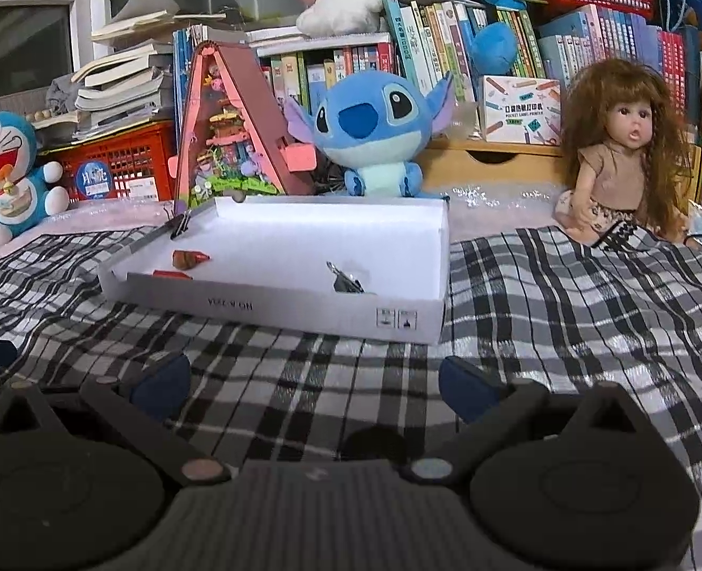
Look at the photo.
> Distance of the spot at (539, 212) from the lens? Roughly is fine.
48 centimetres
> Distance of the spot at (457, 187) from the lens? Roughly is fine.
53 centimetres
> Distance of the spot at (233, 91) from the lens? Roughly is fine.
42 centimetres
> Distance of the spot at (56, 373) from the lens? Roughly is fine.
23 centimetres
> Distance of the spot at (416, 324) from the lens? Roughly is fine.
25 centimetres
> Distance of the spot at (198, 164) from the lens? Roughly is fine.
50 centimetres
